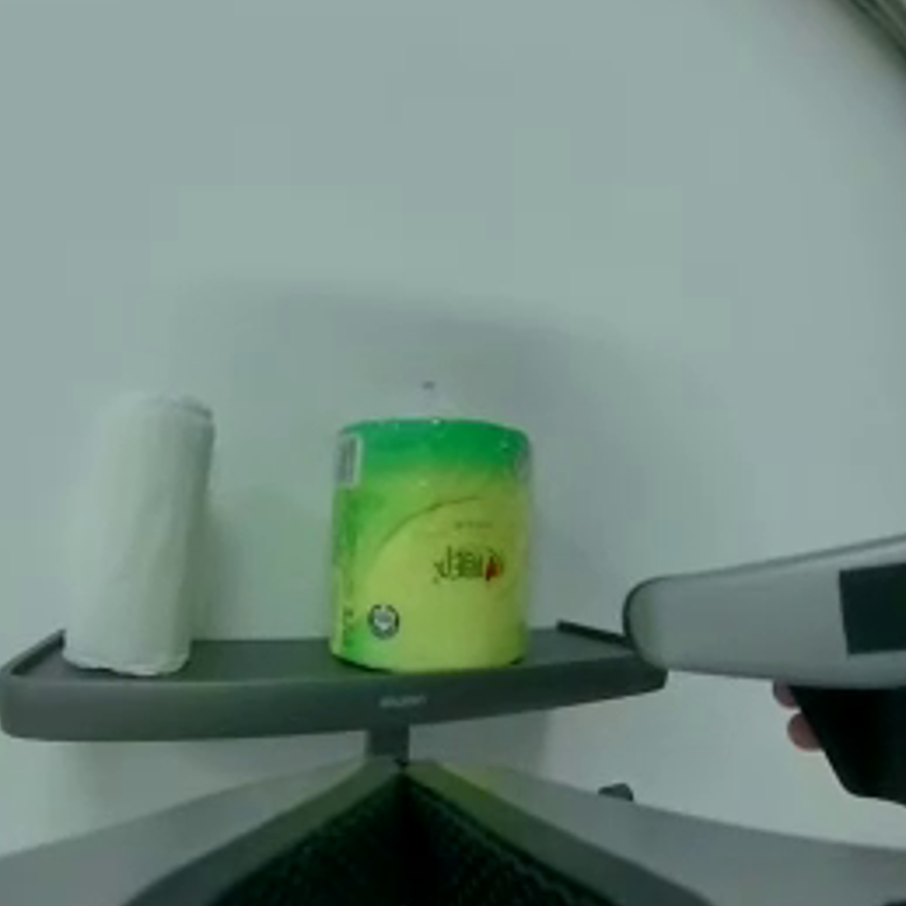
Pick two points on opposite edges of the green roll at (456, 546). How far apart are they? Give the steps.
True size ≈ 8.3 cm
Edges: (333, 543), (528, 548)
Size in the image = √((528 − 333)² + (548 − 543)²) = 195 px
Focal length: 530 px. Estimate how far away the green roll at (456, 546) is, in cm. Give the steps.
Depth = focal length × true size / size in the image = 530 × 8.3 / 195 = 22.6 cm
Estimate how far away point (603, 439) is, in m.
0.336
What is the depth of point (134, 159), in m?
0.257
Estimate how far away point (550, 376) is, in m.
0.326
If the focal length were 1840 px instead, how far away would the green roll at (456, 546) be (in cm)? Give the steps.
Depth = focal length × true size / size in the image = 1840 × 8.3 / 195 = 78.3 cm
